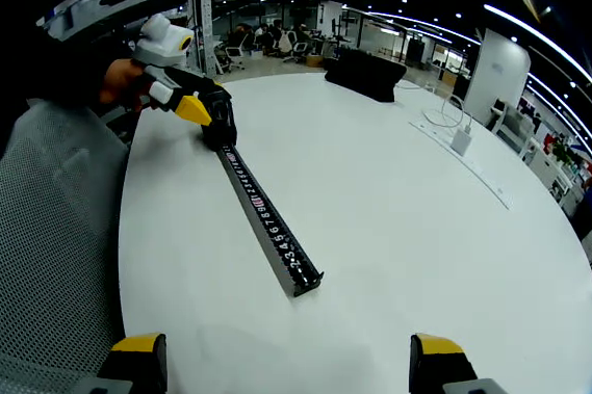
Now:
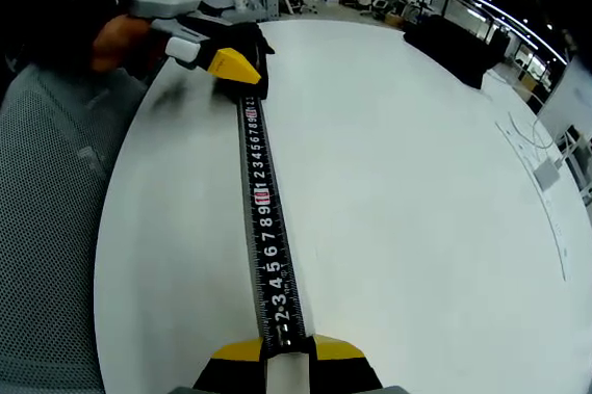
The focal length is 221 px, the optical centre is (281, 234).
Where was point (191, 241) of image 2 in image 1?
[210, 240]
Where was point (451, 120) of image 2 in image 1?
[371, 131]
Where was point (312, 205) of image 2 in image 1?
[288, 202]
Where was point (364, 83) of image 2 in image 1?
[301, 123]
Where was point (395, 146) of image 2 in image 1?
[333, 158]
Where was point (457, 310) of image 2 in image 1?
[411, 241]
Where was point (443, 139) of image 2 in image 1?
[367, 146]
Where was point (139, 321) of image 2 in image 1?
[175, 310]
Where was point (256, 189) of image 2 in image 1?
[250, 197]
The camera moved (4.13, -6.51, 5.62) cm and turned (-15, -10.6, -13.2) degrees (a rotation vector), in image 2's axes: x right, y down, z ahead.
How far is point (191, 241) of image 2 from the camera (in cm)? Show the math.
Same point in image 1: (210, 240)
Lens distortion: small
With the camera's turn undone = (210, 240) rotated by (15, 10.6, 13.2) degrees = (258, 171)
Parallax in y = 171 - 241 = -70 px
Pixels from centre = 171 - 234 = -63 px
Depth = (focal length × move down - pixels from centre × move ahead) / parallax = (221 × (-6.51) - (-63) × 5.62) / (-70) = (-1438.71 - (-354.06)) / (-70) = -1084.65 / (-70) = 15.5 cm
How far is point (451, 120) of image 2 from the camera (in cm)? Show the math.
Same point in image 1: (371, 131)
Lens distortion: too large to triangulate
Depth ≈ 19.9 cm
